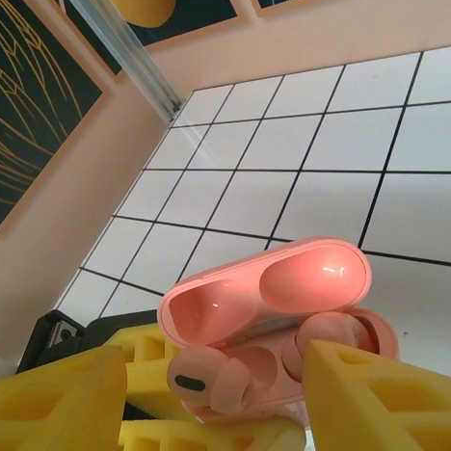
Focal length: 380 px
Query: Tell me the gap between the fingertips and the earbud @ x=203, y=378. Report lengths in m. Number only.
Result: 0.005
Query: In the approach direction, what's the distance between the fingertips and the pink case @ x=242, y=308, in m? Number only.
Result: 0.017
